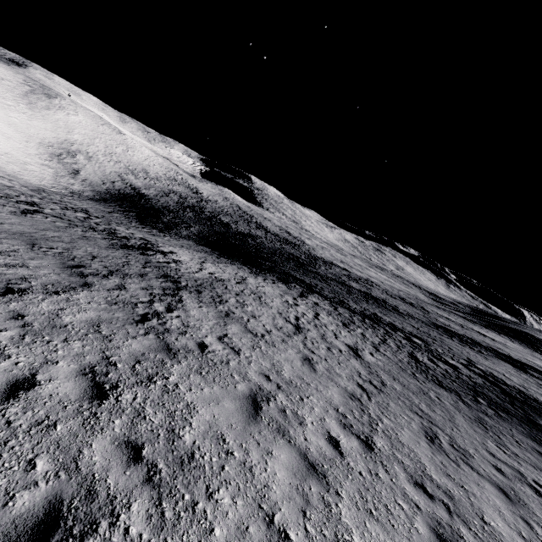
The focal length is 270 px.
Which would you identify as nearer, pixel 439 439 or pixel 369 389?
pixel 439 439

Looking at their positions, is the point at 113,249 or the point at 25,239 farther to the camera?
the point at 113,249

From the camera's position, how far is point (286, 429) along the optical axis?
18.7ft

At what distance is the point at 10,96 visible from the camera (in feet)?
223

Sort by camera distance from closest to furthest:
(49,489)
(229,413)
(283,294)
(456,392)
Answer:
1. (49,489)
2. (229,413)
3. (456,392)
4. (283,294)

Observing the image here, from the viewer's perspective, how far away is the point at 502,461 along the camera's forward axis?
8383mm

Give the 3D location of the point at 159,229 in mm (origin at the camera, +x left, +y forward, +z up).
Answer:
(19776, 48125, 7444)

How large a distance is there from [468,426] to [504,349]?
35.2 meters

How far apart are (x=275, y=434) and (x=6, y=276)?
7.85m

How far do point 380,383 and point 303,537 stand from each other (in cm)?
827

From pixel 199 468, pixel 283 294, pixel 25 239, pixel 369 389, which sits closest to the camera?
pixel 199 468

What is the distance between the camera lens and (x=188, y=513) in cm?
333

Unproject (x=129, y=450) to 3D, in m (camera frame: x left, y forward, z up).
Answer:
(1.98, 3.78, -2.51)

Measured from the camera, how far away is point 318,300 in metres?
25.5

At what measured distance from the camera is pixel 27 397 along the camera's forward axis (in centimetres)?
394

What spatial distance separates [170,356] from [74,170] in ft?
257

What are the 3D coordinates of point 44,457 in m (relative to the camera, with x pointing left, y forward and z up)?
(2.72, 3.26, -2.24)

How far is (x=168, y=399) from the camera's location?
16.7ft

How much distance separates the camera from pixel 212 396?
5.71m

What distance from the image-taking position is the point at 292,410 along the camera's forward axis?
6477 millimetres

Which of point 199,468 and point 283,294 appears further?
point 283,294

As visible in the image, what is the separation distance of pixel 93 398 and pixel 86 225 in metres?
20.2

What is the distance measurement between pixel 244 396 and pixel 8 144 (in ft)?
250
